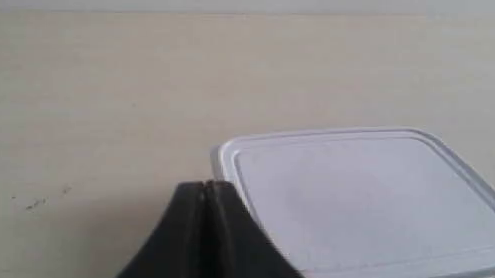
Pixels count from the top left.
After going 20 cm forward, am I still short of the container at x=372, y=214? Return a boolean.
False

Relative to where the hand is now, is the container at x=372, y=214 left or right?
Right

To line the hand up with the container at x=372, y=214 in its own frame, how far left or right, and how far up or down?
10.3 cm right / 10.6 cm down

